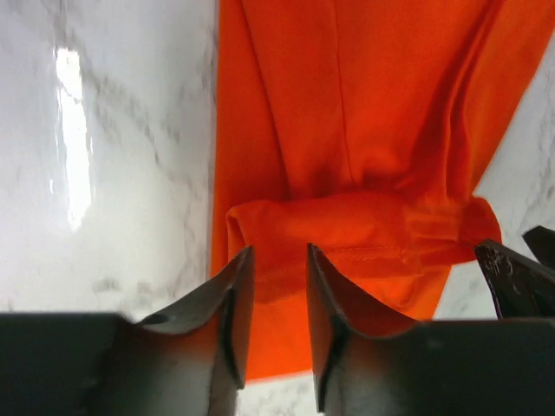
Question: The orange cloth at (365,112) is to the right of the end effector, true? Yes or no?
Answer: Yes.

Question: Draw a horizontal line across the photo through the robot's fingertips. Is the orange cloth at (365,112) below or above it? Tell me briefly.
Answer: In the photo, the orange cloth at (365,112) is above the robot's fingertips.

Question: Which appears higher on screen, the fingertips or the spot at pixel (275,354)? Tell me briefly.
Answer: The fingertips are higher in the picture.

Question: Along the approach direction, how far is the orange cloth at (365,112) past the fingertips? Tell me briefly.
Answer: 7.1 centimeters in the pointing direction.

